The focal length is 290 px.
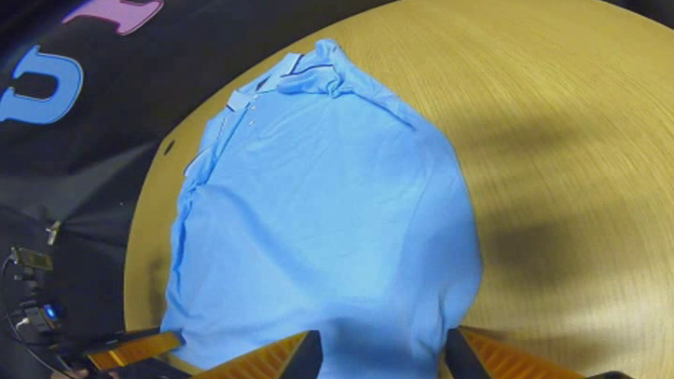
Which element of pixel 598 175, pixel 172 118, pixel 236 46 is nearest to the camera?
pixel 598 175

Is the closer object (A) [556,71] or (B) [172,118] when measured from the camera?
(A) [556,71]

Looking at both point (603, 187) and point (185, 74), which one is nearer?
point (603, 187)

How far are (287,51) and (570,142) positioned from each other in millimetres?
583

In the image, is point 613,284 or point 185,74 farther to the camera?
point 185,74

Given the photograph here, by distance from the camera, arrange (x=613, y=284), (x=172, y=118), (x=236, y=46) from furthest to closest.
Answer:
(x=172, y=118)
(x=236, y=46)
(x=613, y=284)

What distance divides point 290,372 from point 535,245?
0.533ft

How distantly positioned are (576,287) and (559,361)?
0.055 metres

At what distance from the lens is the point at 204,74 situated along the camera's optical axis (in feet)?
1.967

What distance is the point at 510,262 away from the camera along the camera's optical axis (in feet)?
0.474

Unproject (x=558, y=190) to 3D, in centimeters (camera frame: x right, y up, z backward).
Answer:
(14.5, 0.7, -14.5)

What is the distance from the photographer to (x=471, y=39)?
0.259 meters

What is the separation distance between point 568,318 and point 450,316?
78 millimetres

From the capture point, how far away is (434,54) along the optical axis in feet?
0.907

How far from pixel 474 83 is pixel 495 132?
73 mm

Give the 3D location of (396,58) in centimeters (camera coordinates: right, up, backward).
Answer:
(6.4, 19.0, -30.8)

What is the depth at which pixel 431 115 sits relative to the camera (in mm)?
233

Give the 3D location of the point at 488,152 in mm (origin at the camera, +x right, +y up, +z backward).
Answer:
(111, 36, -189)

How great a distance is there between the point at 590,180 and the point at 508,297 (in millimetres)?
111

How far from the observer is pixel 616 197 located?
0.115 metres

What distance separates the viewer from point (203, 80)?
61.9 centimetres

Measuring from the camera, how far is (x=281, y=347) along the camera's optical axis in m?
0.120

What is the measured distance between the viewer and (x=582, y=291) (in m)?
0.107
